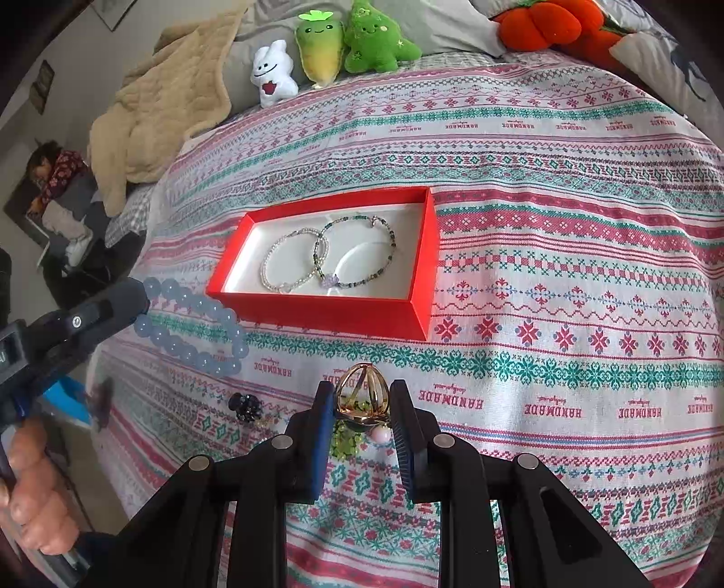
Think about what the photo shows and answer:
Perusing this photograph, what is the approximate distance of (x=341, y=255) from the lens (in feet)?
0.656

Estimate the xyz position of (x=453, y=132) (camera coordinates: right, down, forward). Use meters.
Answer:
(0.105, -0.219, 0.262)

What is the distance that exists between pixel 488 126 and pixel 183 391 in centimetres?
44.9

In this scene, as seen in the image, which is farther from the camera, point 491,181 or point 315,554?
point 491,181

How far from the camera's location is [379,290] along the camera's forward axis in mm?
179

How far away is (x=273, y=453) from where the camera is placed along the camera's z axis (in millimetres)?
72

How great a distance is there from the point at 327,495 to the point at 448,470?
0.408ft

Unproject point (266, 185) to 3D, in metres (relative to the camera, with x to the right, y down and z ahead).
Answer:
(-0.130, -0.178, 0.326)

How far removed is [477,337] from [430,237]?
0.073 meters

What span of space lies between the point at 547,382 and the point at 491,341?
4.7 centimetres

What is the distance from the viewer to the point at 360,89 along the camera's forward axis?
0.321m

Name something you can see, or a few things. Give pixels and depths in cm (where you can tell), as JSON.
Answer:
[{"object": "white pearl bracelet", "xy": [289, 264]}, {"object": "pink bead", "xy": [379, 435], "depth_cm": 16.4}, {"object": "beige blanket", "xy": [154, 104]}, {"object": "pale blue bead bracelet", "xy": [194, 326]}, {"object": "red box", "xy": [335, 312], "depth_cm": 17.5}, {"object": "dark green bead bracelet", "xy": [354, 248]}]

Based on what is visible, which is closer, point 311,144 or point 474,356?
point 474,356

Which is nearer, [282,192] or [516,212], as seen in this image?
[516,212]

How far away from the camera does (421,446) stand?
77mm

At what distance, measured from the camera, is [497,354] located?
0.158 metres

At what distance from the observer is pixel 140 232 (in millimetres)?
682

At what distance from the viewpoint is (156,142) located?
600mm
